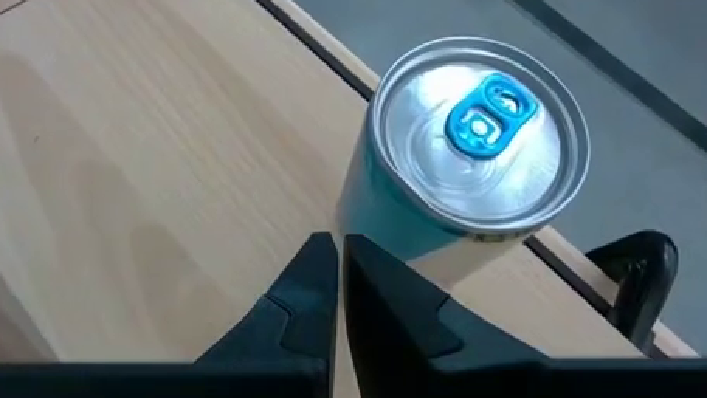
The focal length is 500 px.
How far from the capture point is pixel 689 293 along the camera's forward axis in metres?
1.22

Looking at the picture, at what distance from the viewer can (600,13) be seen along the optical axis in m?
1.51

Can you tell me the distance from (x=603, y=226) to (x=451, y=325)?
4.345 ft

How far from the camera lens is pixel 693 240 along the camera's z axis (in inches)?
50.18

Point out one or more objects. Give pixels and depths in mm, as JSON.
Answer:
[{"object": "blue-tabbed can", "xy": [472, 158], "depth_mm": 118}]

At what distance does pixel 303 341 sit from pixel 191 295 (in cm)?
17.9

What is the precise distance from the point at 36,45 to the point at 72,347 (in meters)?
0.17

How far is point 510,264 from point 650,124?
134.9 centimetres

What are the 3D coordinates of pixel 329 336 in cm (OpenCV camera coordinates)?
(-0.3, 1.8, 6.6)

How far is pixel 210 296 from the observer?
22.7cm

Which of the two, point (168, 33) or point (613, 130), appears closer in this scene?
point (168, 33)

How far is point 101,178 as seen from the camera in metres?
0.24

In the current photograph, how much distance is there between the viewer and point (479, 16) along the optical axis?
145.5 centimetres

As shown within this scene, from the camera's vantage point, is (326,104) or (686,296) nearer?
(326,104)

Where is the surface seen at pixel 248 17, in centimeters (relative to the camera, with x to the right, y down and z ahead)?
(-6.2, -10.7, 28.8)

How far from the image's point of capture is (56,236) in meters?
0.23

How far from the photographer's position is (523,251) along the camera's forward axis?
25.7 cm

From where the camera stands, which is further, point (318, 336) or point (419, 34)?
point (419, 34)
